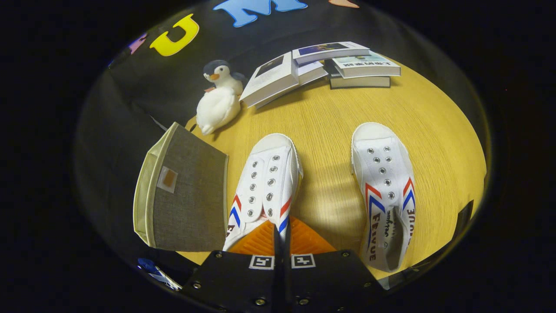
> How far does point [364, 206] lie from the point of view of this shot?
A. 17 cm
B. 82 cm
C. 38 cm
A
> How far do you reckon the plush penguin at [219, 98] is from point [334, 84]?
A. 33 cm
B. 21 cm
A
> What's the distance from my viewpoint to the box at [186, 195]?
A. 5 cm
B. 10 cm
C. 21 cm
C
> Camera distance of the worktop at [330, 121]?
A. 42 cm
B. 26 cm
B
